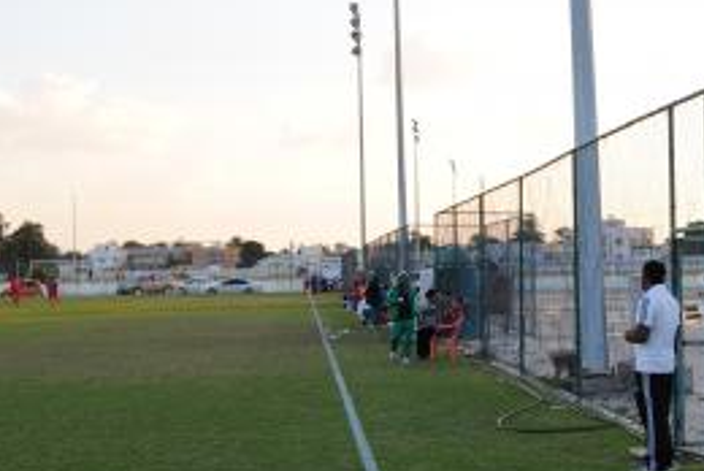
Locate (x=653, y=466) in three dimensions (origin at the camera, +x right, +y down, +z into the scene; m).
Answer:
(2.37, 1.82, 9.86)

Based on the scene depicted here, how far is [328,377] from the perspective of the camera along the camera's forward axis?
19.8 metres

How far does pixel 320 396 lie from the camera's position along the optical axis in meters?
16.9

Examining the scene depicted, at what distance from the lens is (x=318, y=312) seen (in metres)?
48.7

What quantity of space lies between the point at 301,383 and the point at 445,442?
7.01m

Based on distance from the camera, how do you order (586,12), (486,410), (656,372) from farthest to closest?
(586,12) → (486,410) → (656,372)

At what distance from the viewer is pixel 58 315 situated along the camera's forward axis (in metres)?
52.5

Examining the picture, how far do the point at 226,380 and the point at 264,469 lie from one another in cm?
912

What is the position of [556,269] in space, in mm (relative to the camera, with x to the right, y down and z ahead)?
(3160, 522, 19648)

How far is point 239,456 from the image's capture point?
38.8 ft

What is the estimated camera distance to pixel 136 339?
108 ft

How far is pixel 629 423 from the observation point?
1293 cm

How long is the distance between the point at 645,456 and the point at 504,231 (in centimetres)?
1209

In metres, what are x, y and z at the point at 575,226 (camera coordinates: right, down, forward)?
(2.66, -0.11, 15.16)

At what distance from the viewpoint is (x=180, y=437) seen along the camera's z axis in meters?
13.3

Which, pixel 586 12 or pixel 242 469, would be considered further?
pixel 586 12

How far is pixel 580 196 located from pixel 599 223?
16.4 inches

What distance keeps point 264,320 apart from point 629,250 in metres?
29.4

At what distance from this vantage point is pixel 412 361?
22446mm

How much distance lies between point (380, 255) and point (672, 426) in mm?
40345

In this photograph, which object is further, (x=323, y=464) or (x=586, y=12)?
(x=586, y=12)

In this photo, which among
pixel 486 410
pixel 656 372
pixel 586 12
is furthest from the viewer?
pixel 586 12
